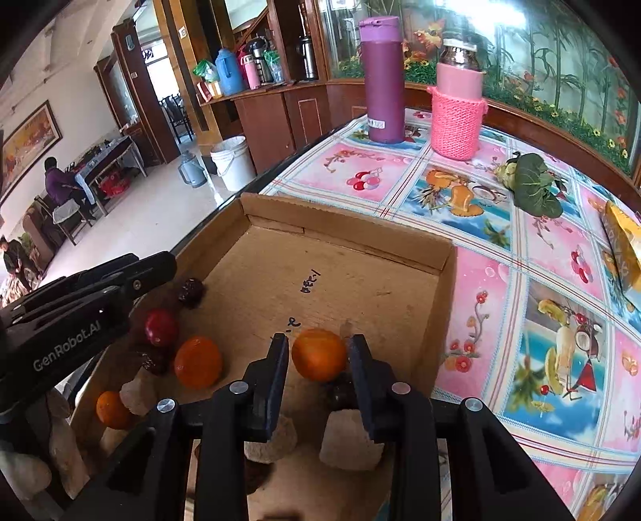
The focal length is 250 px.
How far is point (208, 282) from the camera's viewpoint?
21.3 centimetres

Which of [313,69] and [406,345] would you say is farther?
[313,69]

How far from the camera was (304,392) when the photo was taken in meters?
0.141

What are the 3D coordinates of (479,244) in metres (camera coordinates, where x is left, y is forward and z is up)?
(-0.154, 0.195, 0.031)

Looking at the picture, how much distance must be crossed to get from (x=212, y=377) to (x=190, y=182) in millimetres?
2301

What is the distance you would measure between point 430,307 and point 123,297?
0.188 meters

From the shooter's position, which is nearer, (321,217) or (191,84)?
(321,217)

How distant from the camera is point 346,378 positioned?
0.139 meters

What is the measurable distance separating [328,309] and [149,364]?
14.7 cm

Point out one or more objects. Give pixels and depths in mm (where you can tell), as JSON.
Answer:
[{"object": "purple flask", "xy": [383, 79], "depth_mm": 263}, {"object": "small orange", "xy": [319, 354], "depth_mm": 114}, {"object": "shallow cardboard box", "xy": [344, 225], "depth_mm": 194}, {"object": "pink knit-sleeved bottle", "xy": [457, 99], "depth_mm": 220}, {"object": "green leafy vegetable", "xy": [533, 184]}]

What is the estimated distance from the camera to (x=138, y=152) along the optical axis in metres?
2.455

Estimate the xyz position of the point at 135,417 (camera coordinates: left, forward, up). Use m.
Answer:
(0.146, 0.134, -0.114)

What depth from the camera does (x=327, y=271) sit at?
198mm

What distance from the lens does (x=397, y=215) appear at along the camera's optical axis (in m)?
0.232

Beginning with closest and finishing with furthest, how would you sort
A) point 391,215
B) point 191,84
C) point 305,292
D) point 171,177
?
point 305,292 < point 391,215 < point 191,84 < point 171,177

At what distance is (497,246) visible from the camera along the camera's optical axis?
189 mm

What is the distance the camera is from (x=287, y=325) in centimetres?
17.3

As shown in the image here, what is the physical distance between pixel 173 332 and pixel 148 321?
0.075ft
